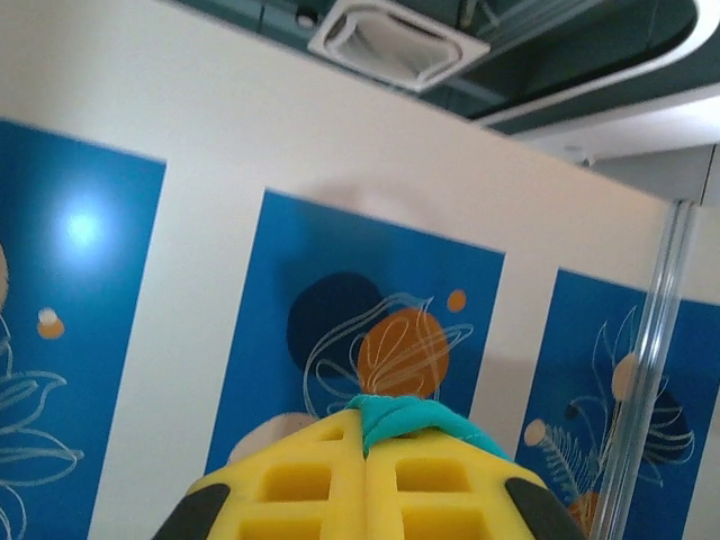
Could you estimate how far the surface at [435, 78] is from the camera, in inches? No need to be exact. Leave out the unit.

109

The surface at [599, 39] or the surface at [608, 164], farther from camera?

surface at [608, 164]

Kindly provide the distance between the surface at [435, 78] and the surface at [469, 257]. [inches] No need to be exact. Leave out the unit.

94

need distance the surface at [608, 164] to the surface at [599, 39]
[inches] No need to be exact. Leave out the unit.

37

The surface at [673, 464] is how far from the camera, in inches? No need to be exact. Leave out the unit.

32

What depth would a depth sensor at the camera report for the surface at [390, 322], in inches? No need to be exact. Leave out the unit.

27

